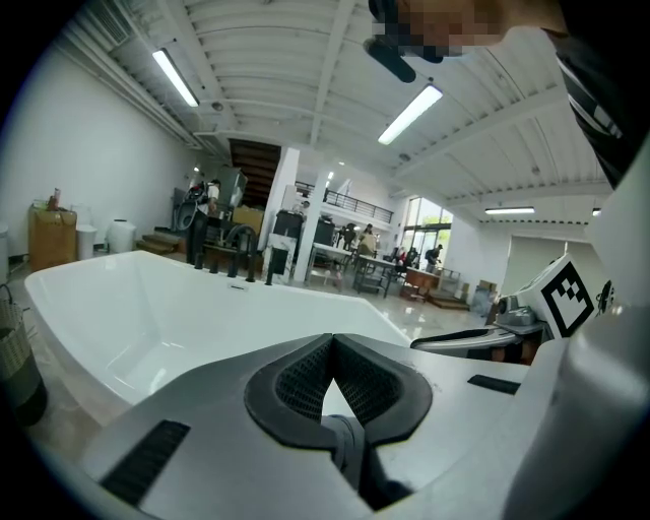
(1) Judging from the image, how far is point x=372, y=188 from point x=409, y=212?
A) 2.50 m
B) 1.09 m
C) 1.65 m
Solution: C) 1.65 m
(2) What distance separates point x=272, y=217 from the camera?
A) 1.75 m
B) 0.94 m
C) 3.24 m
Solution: C) 3.24 m
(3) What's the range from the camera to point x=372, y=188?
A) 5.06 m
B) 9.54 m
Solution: A) 5.06 m
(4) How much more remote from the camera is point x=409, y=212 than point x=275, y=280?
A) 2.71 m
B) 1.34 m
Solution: A) 2.71 m
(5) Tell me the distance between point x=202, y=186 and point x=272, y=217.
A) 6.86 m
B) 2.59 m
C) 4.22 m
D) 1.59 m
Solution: D) 1.59 m
